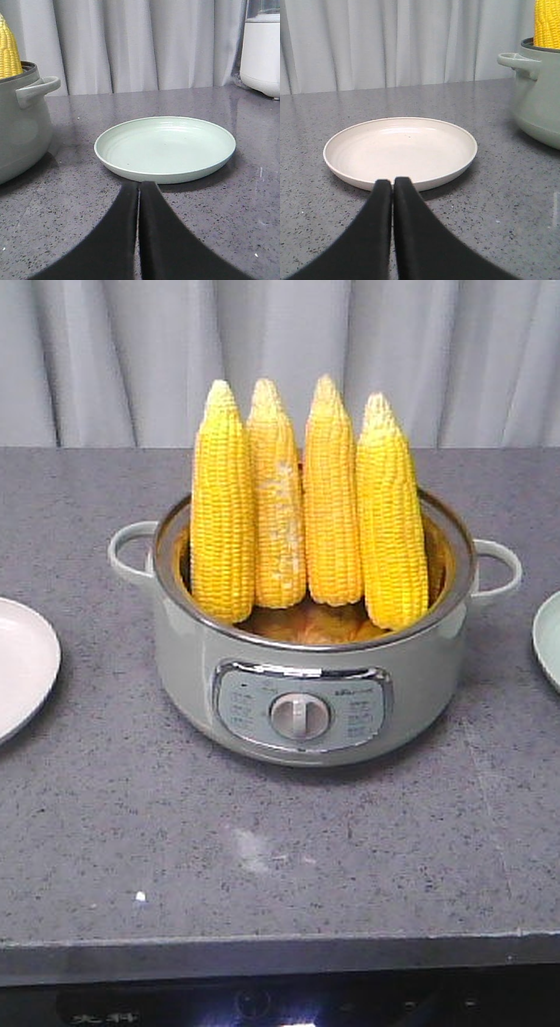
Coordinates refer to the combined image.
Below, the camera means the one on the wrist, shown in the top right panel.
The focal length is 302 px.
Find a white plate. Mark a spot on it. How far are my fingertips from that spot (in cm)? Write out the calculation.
Where the fingertips would meet: at (391, 199), depth: about 12.0 cm
White plate: at (399, 148), depth: about 42.6 cm
Forward = object depth - fingertip depth = 42.6 - 12.0 = 30.6 cm
Right of the fingertips: about 1.2 cm
Down from the fingertips: about 0.5 cm
Straight-line distance = sqrt(forward^2 + right^2 + down^2) = sqrt(30.6^2 + 1.2^2 + 0.5^2) = 30.6 cm
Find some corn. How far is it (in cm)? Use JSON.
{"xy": [555, 21], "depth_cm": 40.6}
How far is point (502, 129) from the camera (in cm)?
48.9
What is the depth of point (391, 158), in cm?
39.8
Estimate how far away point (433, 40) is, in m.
0.782
